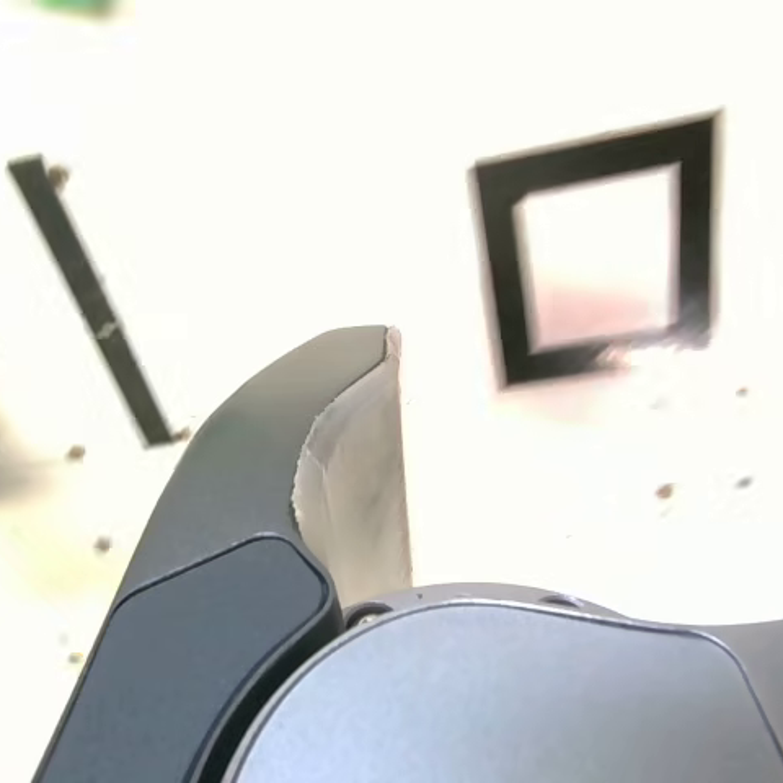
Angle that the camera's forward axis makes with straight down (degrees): 30
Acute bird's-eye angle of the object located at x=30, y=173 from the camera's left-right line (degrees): 76
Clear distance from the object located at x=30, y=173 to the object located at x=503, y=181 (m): 0.173
